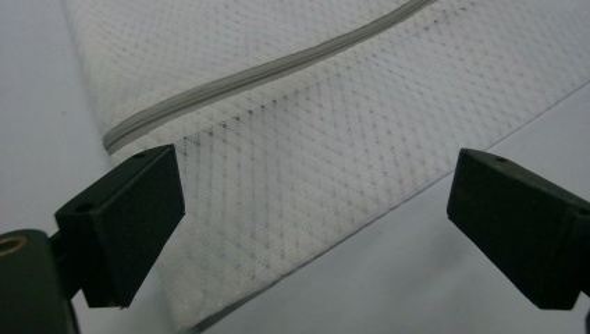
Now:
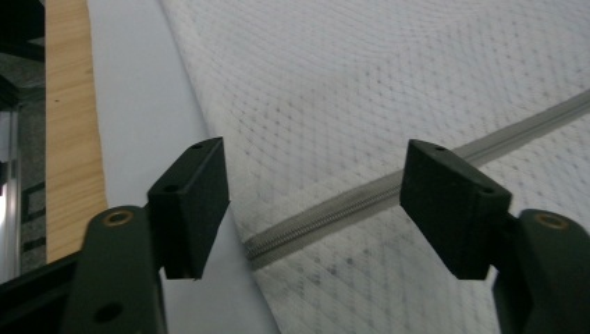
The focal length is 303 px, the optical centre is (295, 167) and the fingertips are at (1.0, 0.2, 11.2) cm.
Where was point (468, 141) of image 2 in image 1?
[302, 49]
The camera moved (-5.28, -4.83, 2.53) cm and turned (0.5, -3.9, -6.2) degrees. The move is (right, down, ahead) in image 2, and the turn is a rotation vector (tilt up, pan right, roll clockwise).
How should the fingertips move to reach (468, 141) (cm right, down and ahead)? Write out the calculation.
Match in image 1: (302, 49)
Lens distortion: small
Corrected for the turn = (302, 49) rotated by (-0.5, 3.9, 6.2) degrees = (335, 54)
Disparity in x = 335 - 468 = -133 px
Pixels from centre = 335 - 295 = 40 px
Depth = (focal length * move right - pixels from centre * move ahead) / disparity = (303 * (-5.28) - 40 * 2.53) / (-133) = (-1599.84 - 101.2) / (-133) = -1701.04 / (-133) = 12.8 cm
Right of the camera = (x - centre x) * depth / focal length = (468 - 295) * 12.8 / 303 = 7.3 cm
Down from the camera = (y - centre y) * depth / focal length = (141 - 167) * 12.8 / 303 = -1.1 cm
Offset = (right, down, depth) - fingertips = (7.3, -1.1, 12.8) - (1.0, 0.2, 11.2) = (6.3, -1.3, 1.6) cm
If I closed now, would that point be between the fingertips? no
